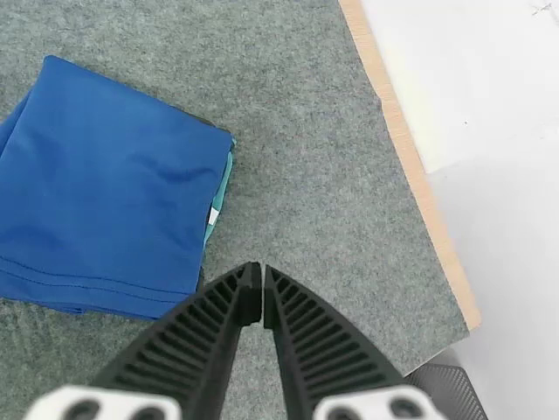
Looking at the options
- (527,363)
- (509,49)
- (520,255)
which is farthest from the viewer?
(527,363)

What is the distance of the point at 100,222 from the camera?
0.266m

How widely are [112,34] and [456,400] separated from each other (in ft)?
3.320

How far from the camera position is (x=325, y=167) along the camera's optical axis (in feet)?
1.397

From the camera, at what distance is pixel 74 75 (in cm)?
28.8

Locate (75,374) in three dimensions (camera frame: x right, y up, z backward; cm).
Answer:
(-15.4, -11.9, -28.6)

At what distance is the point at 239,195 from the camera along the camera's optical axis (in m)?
0.376

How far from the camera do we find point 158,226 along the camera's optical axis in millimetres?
275

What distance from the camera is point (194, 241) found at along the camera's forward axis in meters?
0.281

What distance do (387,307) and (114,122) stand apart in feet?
1.033

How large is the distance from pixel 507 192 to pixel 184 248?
1.406 ft

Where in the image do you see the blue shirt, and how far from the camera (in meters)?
[105,184], 0.272 meters

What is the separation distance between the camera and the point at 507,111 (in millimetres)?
424

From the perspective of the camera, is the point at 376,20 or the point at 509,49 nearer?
the point at 509,49

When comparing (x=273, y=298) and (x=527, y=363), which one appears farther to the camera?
(x=527, y=363)

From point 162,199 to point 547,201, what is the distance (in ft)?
1.538

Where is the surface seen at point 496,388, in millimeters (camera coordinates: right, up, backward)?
(426, -363, -805)

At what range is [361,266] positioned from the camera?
417 millimetres
